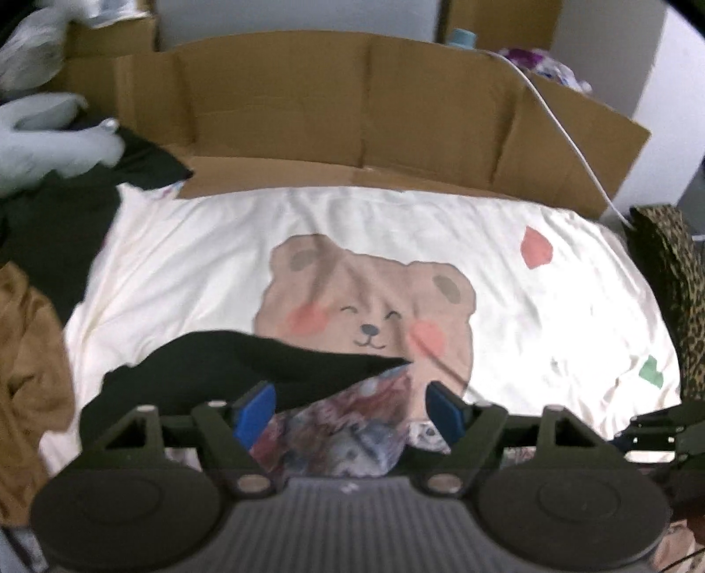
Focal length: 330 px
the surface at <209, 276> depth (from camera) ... 33 centimeters
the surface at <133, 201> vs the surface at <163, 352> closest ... The surface at <163, 352>
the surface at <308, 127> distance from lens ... 47 centimeters
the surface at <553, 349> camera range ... 30 centimeters
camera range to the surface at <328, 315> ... 31 centimeters
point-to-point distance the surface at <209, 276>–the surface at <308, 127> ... 31 centimeters
